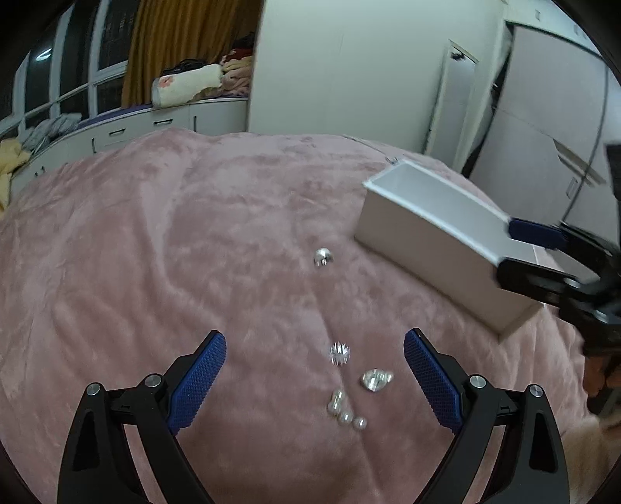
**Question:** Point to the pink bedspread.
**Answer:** column 155, row 248

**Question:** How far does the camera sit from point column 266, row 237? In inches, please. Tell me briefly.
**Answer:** It's 11.7 in away.

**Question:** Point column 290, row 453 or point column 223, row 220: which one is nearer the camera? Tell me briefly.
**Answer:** The nearer one is point column 290, row 453.

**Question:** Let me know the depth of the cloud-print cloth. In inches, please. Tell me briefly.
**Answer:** I can't tell, because I don't see any cloud-print cloth.

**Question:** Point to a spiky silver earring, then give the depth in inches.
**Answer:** column 340, row 353, 8.5 in

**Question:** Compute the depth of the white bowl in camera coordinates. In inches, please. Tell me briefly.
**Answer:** I can't see the white bowl here.

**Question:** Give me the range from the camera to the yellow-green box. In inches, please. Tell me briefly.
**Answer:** I can't spot any yellow-green box.

